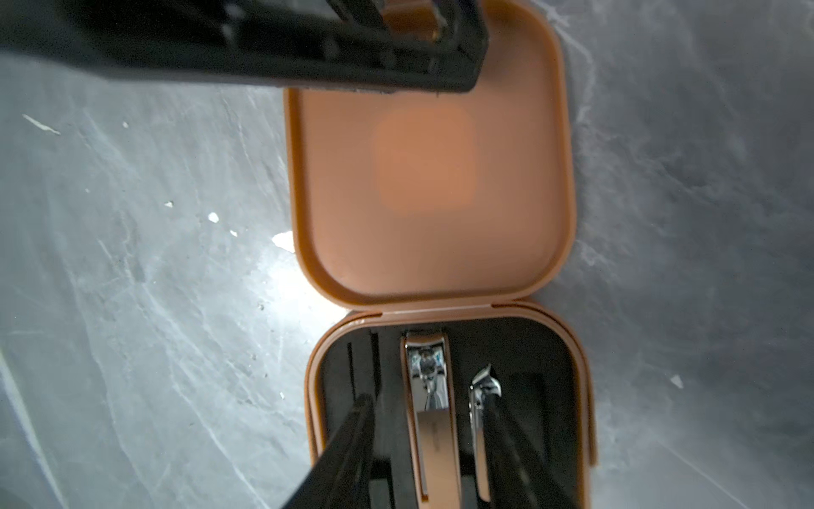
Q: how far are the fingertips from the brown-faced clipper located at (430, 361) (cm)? 2 centimetres
